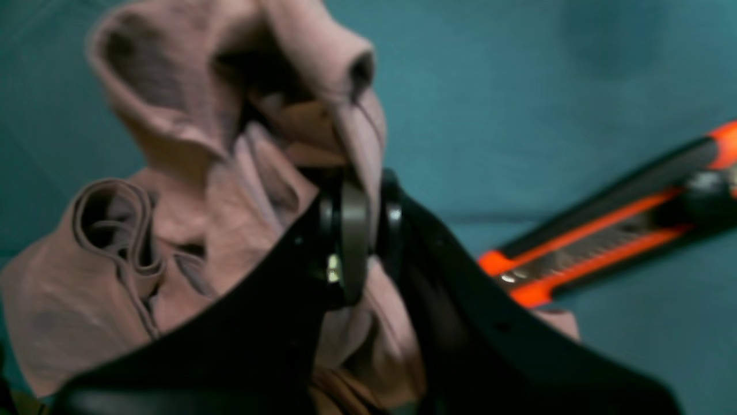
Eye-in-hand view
(1) What distance separates the spot at (523, 55) from the camera? Answer in cm. Just the number.
Solution: 14.6
(2) what depth is the spot at (441, 188) at
Answer in cm. Just the number.
Solution: 16.3
(3) please estimate depth for the glossy plastic utility knife @ (604, 230)
Answer in cm. Just the number.
Solution: 13.2
(4) Camera-to-spot at (499, 102) range? Answer in cm. Just the number.
Solution: 15.1
(5) Depth reading at the spot at (420, 116)? Answer in cm. Just the number.
Solution: 16.4
(6) Tell me how far it is between the spot at (420, 116) and the glossy plastic utility knife @ (604, 230). Answer in cm. Just the number.
Solution: 9.8
